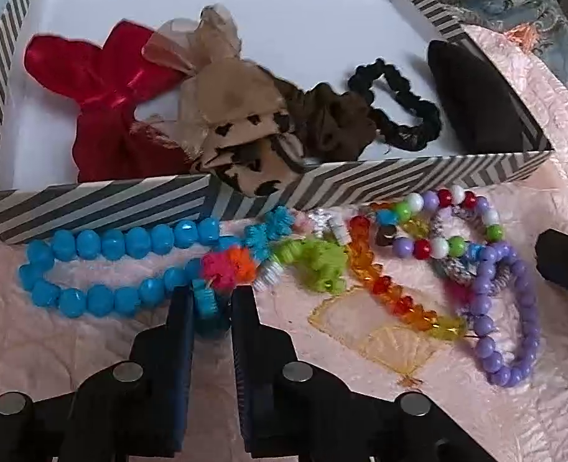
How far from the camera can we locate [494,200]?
0.22 meters

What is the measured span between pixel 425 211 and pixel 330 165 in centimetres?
7.1

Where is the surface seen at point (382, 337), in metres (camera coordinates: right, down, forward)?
(0.040, 0.042, 0.147)

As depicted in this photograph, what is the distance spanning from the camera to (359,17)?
0.29m

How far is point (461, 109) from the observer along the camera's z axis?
0.23 meters

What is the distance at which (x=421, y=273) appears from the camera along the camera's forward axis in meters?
0.17

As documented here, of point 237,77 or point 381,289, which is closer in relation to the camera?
point 237,77

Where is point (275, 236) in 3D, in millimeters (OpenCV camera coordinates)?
(-3, 2, 148)

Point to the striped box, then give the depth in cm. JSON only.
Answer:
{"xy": [101, 205], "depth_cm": 11.2}

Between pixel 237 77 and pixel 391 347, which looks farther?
pixel 391 347

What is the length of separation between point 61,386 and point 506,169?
24.9 centimetres

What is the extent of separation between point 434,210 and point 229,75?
0.393 feet

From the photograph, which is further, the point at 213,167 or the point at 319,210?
the point at 319,210

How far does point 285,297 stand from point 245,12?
202 mm

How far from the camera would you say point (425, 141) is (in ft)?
0.70

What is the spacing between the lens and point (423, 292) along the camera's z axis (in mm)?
165

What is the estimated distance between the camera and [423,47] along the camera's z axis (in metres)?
0.30

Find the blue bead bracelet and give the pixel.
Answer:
(114, 266)

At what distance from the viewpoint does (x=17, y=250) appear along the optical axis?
0.375 ft
